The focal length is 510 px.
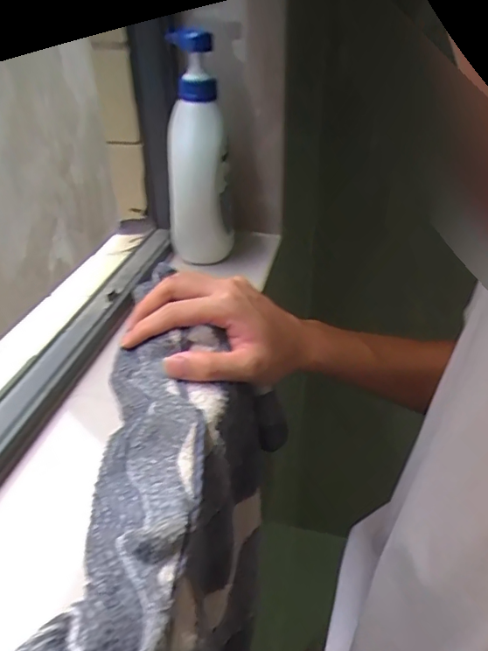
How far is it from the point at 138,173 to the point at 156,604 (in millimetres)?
506

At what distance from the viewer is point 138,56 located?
1.659 feet

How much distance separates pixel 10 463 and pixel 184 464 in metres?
0.109

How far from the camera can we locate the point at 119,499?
284 millimetres

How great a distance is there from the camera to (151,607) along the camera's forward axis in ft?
0.733

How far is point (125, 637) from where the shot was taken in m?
0.217

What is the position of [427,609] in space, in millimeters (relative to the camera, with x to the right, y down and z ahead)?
(103, 160, 285)

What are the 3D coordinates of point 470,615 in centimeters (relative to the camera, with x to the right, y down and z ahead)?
(11.1, 14.3, 24.9)

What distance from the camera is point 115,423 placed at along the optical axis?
0.376 meters

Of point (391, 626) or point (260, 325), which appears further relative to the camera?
point (260, 325)

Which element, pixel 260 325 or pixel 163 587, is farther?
pixel 260 325

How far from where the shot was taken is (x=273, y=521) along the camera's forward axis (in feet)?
1.745

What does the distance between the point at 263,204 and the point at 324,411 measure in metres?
0.250

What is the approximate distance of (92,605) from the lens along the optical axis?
21.6 centimetres

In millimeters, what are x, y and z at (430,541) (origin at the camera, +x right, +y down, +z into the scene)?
(107, 123, 289)

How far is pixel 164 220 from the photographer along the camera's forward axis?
620 mm

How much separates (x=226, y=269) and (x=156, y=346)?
172 millimetres

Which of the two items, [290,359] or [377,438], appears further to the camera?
[377,438]

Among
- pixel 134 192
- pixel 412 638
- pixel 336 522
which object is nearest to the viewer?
pixel 412 638

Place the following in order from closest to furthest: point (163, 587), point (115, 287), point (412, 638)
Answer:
point (163, 587), point (412, 638), point (115, 287)

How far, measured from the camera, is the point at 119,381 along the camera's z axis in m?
0.351

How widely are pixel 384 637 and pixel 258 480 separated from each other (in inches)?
8.46

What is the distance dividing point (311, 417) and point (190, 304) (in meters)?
0.217
